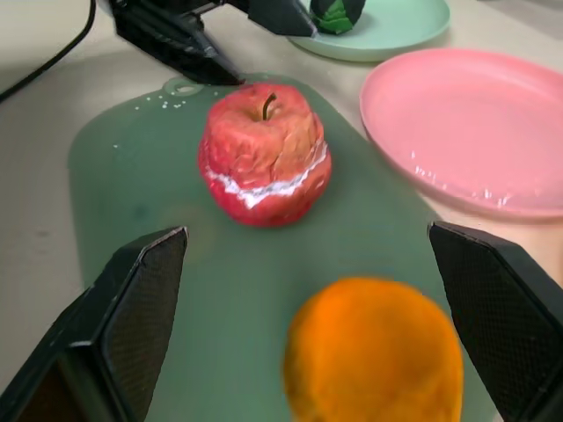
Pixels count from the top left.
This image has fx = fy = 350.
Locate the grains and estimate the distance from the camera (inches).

no grains in this image

